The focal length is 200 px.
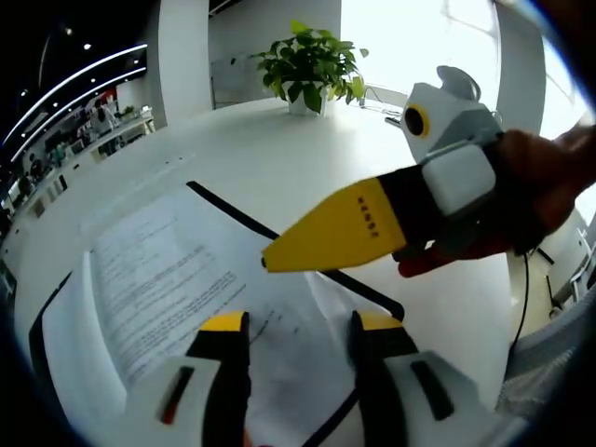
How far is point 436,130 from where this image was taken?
0.321 feet

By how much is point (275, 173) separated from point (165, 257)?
0.628 ft

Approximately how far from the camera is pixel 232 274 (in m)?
0.14

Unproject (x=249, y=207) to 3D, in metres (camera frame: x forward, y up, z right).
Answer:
(0.223, 0.019, -0.060)

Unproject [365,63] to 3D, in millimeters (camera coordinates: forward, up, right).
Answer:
(1529, 1754, 715)

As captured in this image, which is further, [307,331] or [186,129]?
[186,129]

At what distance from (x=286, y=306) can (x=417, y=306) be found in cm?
10.8

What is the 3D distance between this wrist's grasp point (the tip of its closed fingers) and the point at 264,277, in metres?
0.04

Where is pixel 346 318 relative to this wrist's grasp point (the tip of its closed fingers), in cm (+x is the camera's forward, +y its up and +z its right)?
(0.1, -0.4, 2.7)

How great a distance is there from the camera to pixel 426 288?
0.14 metres

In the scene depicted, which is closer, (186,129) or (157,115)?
(186,129)

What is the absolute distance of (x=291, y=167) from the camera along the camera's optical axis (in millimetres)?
299

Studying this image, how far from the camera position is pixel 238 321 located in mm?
91

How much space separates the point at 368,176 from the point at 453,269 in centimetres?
18.6

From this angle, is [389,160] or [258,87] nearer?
[389,160]

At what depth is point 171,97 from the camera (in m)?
1.69

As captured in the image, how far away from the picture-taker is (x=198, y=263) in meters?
0.15

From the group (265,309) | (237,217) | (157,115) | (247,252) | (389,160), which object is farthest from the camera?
(157,115)

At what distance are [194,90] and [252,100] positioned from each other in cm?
91.4

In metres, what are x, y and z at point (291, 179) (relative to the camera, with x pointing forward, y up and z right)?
(0.272, 0.063, -0.012)

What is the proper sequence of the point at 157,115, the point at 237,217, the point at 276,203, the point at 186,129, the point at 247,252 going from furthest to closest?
the point at 157,115 > the point at 186,129 > the point at 276,203 > the point at 237,217 > the point at 247,252

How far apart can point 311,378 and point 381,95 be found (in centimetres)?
229.2

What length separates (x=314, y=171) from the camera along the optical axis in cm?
28.9

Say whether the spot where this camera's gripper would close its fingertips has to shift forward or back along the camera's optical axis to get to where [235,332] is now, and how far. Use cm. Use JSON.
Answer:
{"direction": "back", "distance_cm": 3.6}

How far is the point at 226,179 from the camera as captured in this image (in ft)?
0.89

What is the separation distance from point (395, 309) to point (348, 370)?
6.6 cm

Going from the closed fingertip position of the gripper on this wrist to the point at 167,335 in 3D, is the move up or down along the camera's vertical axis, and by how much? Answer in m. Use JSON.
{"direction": "down", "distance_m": 0.022}
